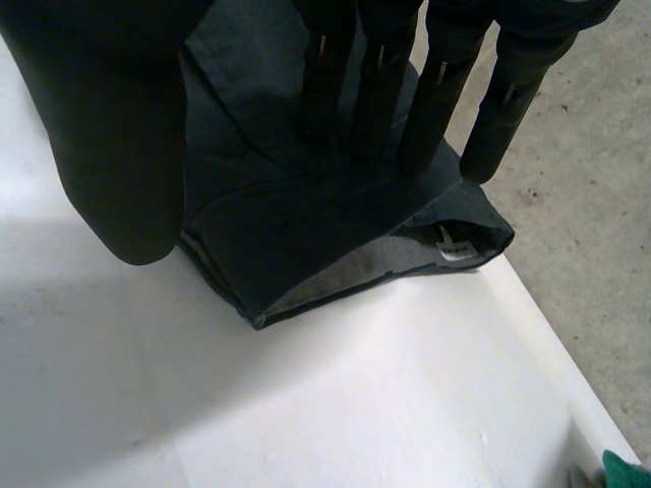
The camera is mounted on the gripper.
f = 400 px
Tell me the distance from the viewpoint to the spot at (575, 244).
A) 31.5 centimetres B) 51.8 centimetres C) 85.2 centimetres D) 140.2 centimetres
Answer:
B
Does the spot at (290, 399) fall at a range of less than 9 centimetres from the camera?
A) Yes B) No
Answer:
B
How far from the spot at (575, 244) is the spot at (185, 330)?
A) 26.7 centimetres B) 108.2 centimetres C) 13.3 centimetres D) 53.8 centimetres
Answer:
D
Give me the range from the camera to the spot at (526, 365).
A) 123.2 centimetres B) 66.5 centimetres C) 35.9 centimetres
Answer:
C
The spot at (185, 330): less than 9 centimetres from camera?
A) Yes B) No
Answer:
B
